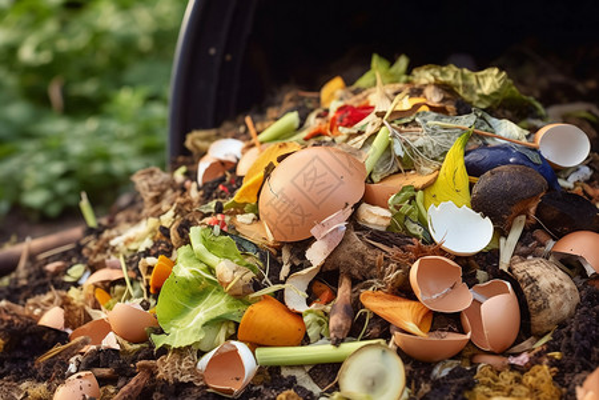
How far away from the viewer does the green lettuce leaf @ [477, 86] sit?
(a) 1.652 metres
(b) 0.759 metres
(c) 1.120 metres

b

Camera-to-brown egg @ [309, 191] range?
(a) 0.637 metres
(b) 2.564 metres
(c) 0.317 metres
(d) 1.278 metres

a

Depth reading at the orange carrot slice @ [399, 311]?
(a) 2.528 metres
(b) 1.571 metres
(c) 0.606 metres
(d) 0.976 metres

c

Determine the distance from the brown egg @ [309, 191] to the green lettuce leaf @ [477, 86].
(a) 0.308 metres
(b) 0.189 metres
(c) 0.818 metres
(d) 0.501 metres

b

How far back from the lens is the celery stalk @ [309, 354]?
(a) 0.608 metres
(b) 1.035 metres

a

Along the viewing direction, how far away is the white eggshell fragment @ [459, 228]?
(a) 1.198 metres
(b) 0.640 metres

b

How far into the scene is the purple eggplant skin @ [507, 158], counting from the camera?
(a) 0.308 metres
(b) 0.672 metres
(c) 1.467 metres

b

